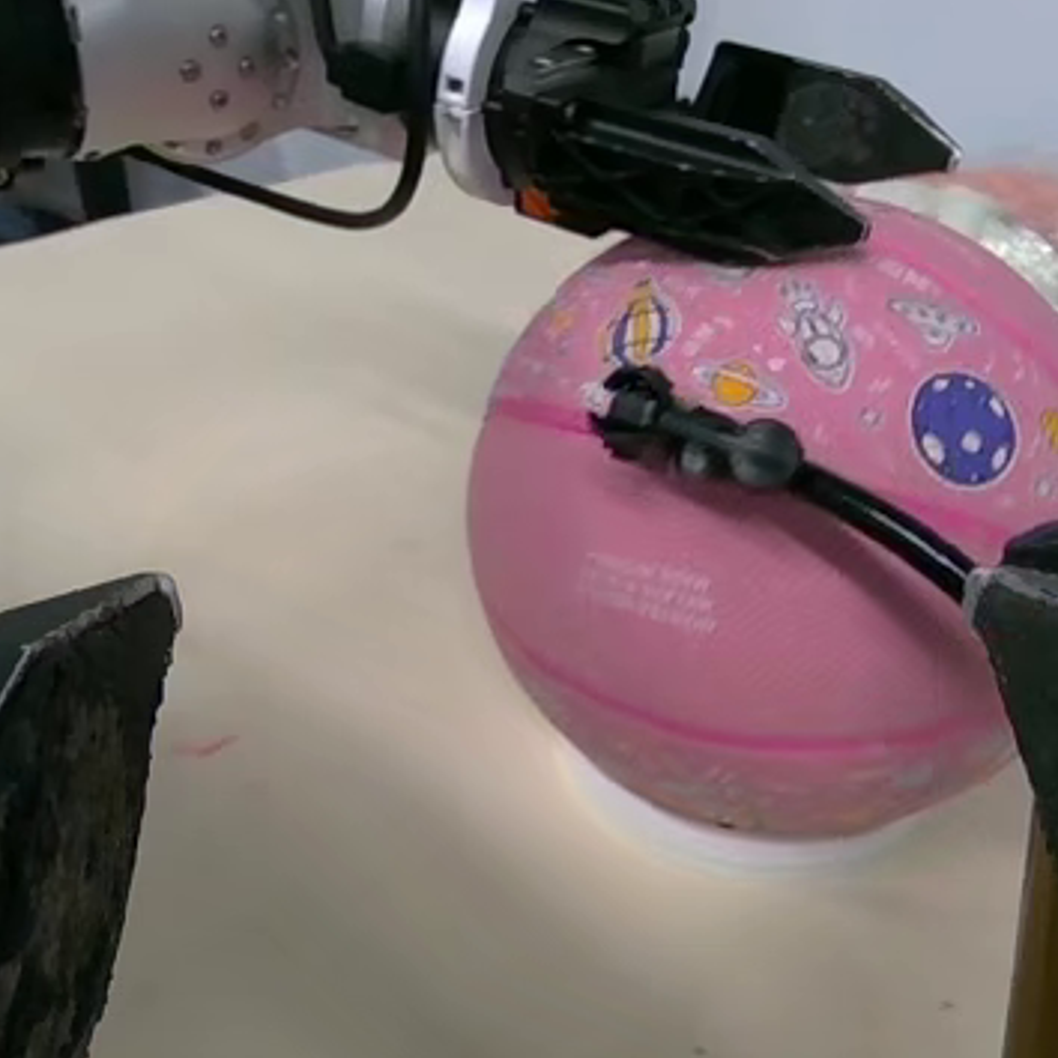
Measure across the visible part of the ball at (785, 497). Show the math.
True span ≈ 16.5 cm
Opposite edges: (646, 798), (917, 215)
Span in pixels = √((917 − 646)² + (798 − 215)²) = 643 px
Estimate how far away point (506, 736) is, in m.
0.38
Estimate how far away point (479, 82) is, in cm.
28.7
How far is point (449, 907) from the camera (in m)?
0.32
